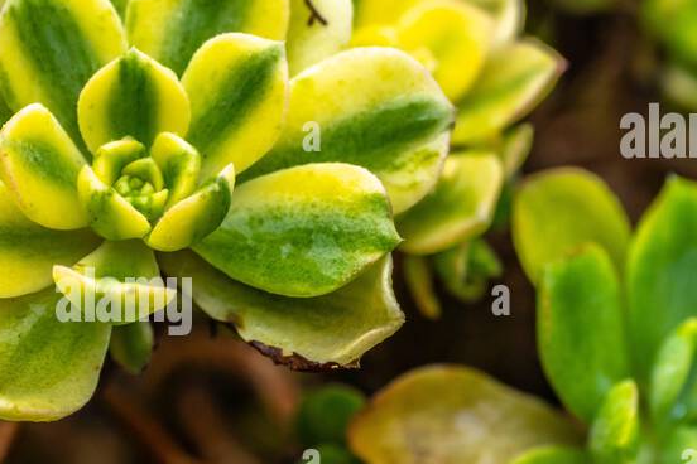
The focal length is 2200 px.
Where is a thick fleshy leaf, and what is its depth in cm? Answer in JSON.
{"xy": [297, 315], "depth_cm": 25.9}
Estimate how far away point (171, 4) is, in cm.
26.4
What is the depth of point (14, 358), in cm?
25.6
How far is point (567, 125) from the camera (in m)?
0.385
